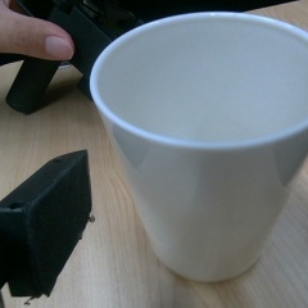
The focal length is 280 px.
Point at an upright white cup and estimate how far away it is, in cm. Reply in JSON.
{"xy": [216, 135], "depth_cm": 14.0}
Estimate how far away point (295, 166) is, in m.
0.086
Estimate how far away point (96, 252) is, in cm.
15.2
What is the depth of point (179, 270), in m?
0.133
